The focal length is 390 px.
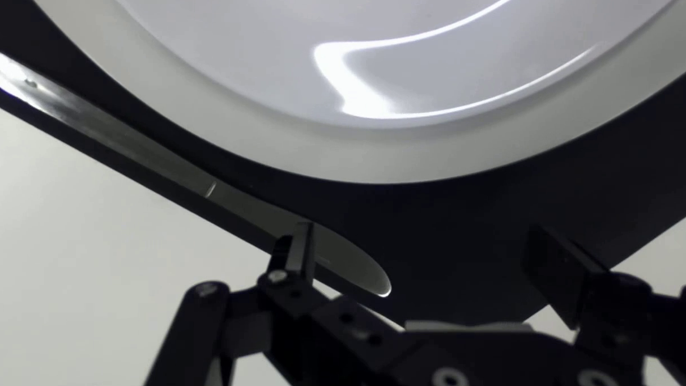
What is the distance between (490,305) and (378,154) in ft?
0.388

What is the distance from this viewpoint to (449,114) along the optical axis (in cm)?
12.7

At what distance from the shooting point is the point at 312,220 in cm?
18.2

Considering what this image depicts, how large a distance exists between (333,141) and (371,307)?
11.0cm

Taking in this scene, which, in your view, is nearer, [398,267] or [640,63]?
[640,63]

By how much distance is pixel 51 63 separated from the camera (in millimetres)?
150

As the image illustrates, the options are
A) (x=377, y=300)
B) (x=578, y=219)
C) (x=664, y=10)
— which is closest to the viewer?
(x=664, y=10)

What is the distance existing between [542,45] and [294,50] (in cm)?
7.6

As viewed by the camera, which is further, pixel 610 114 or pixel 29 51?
pixel 29 51

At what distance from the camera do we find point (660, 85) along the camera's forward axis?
0.118 m

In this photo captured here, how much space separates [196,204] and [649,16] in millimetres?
179

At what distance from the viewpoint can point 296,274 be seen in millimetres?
118

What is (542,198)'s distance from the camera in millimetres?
169

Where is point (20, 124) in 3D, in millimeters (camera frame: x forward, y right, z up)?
(167, -139, 30)

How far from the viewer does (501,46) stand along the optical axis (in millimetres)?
119

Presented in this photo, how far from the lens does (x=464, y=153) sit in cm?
13.5

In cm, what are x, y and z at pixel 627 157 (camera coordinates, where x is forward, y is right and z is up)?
(15.7, 11.5, 1.4)

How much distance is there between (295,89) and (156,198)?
0.324 ft

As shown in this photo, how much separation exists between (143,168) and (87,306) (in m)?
0.111

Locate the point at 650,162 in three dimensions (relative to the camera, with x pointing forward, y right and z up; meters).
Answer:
(0.158, 0.124, 0.012)

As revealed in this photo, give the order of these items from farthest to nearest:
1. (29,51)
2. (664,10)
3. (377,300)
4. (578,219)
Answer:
(377,300)
(578,219)
(29,51)
(664,10)

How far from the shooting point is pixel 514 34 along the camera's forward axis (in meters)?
0.117

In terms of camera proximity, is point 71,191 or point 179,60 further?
point 71,191
